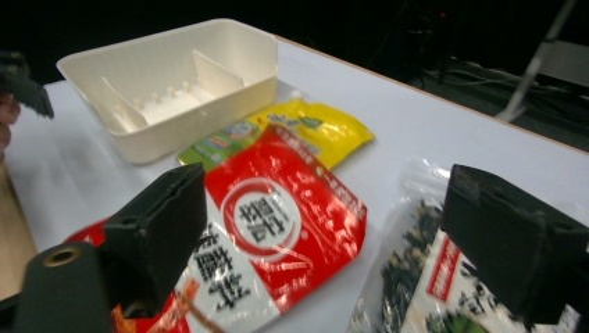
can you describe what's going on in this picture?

a black gripper is reaching over a white table with some shiny food-style packages on it. an off-white plastic bin sits behind them, and the background is mostly dark. part of another dark object and some fingers show at the left edge.

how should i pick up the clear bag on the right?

grip it gently by a loose edge of the plastic so you don't crush what's inside.

Okay, the point at 292,214 versus the spot at pixel 275,133: which one's closer to the camera?

That's the point at 292,214.

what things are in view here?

plastic packages, an off-white bin, a table and a gripper

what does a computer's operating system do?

it manages the hardware and lets other programs run on it.

